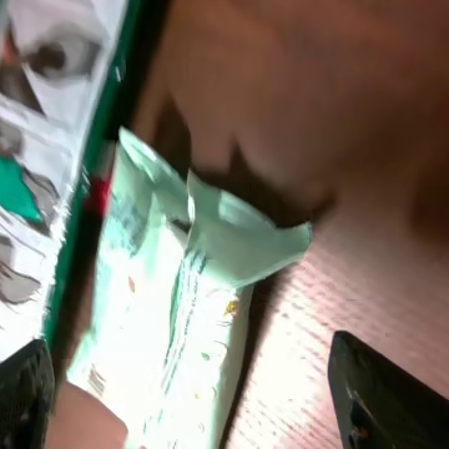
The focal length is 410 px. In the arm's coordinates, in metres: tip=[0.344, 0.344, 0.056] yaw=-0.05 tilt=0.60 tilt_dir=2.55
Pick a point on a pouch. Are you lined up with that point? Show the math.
Pouch: at (175, 326)
Going straight down, the gripper lands at: (238, 324)
Gap right in the image ≈ -0.023 m
Gap up in the image ≈ -0.005 m
Image right, in the arm's axes = (cos(yaw), sin(yaw)) = (cos(-0.05), sin(-0.05)) = (0.999, -0.050)
Image up, in the arm's axes = (-sin(yaw), cos(yaw)) = (0.050, 0.999)
Move = gap right * image right + gap up * image up = -0.023 * (0.999, -0.050) + (-0.005) * (0.050, 0.999) = (-0.023, -0.004) m
Target = tip + move = (0.344, 0.344) + (-0.023, -0.004) = (0.321, 0.340) m
Length of the move = sqrt((-0.023)^2 + (-0.004)^2) = 0.023 m
Lined up (within 0.02 m)? 0.023 >= 0.02, so no
